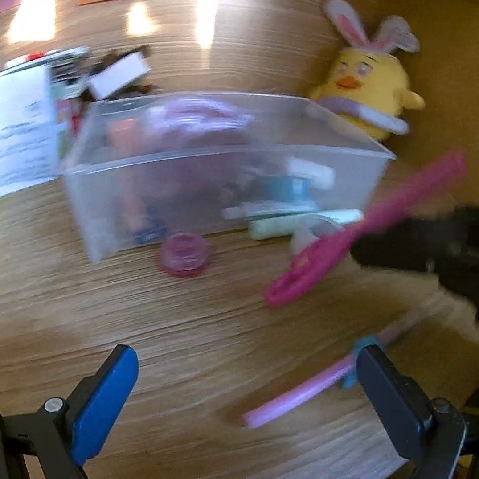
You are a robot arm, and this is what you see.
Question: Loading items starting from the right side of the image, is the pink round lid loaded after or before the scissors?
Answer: after

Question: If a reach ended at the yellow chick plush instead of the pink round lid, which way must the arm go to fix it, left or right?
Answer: left

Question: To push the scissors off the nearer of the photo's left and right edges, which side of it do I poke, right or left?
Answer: left

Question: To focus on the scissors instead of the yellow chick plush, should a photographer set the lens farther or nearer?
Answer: nearer

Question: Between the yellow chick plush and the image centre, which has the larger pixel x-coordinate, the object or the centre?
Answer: the object

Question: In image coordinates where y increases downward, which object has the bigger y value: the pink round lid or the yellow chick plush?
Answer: the pink round lid

